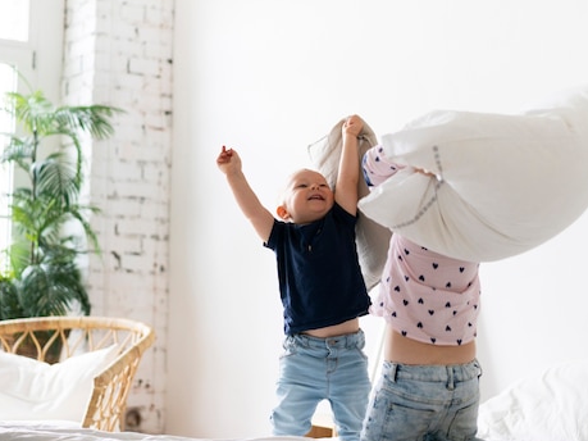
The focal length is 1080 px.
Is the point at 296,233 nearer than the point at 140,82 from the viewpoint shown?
Yes

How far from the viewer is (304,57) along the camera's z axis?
432 centimetres

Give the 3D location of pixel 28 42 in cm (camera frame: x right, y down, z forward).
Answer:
(-127, -85, 522)

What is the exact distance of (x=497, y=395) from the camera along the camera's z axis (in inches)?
122

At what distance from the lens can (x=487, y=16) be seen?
3.42 m

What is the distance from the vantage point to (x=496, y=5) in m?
3.40

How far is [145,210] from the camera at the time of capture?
5.11 metres

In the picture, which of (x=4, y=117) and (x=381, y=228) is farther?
(x=4, y=117)

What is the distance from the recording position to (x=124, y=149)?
5083 mm

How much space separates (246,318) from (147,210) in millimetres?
860

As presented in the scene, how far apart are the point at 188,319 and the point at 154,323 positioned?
21 cm

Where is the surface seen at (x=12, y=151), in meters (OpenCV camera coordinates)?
(-1.25, -0.30, 4.81)

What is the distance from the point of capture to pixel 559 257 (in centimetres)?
313

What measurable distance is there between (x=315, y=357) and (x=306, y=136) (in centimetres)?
194

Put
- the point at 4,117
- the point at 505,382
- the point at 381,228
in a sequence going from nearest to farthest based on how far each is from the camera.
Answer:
the point at 381,228 → the point at 505,382 → the point at 4,117

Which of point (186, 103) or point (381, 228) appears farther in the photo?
point (186, 103)

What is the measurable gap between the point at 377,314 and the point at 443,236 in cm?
38

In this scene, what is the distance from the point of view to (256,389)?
4.48 meters

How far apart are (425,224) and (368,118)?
7.05 feet

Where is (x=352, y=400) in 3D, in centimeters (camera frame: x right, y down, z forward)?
(13, 40, 240)

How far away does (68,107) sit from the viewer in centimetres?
477

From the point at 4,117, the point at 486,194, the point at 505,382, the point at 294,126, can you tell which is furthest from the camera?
the point at 4,117

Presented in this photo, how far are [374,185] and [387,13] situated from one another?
76.4 inches
